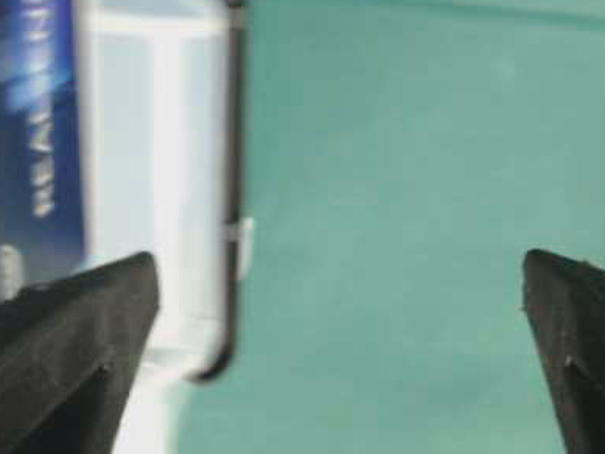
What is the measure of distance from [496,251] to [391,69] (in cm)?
8.1

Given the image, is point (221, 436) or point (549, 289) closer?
point (549, 289)

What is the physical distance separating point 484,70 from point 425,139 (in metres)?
0.033

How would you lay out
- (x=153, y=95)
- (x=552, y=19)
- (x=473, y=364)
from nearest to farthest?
(x=153, y=95) → (x=552, y=19) → (x=473, y=364)

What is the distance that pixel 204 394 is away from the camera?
1.377 ft

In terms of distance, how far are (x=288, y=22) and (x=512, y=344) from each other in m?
0.152

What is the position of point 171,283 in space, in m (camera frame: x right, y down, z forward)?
(-0.029, 0.013, 0.226)

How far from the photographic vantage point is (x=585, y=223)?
0.379 m

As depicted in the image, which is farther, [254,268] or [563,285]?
[254,268]

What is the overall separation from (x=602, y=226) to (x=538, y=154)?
37 mm

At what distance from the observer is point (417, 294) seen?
0.396 m

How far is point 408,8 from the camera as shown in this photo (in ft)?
1.192

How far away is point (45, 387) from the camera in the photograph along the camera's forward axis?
0.116 metres

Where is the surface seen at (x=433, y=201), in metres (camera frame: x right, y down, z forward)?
(0.050, -0.010, 0.383)

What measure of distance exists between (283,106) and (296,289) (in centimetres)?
7.3

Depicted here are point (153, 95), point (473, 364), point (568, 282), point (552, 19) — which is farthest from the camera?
point (473, 364)

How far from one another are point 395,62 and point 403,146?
0.103 ft

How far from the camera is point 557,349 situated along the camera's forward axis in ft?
0.472

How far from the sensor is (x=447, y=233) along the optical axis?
387 millimetres

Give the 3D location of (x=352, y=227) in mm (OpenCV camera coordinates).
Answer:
(19, 0, 391)

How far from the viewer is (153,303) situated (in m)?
0.161

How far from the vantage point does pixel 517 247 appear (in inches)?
15.15

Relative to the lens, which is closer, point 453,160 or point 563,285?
point 563,285
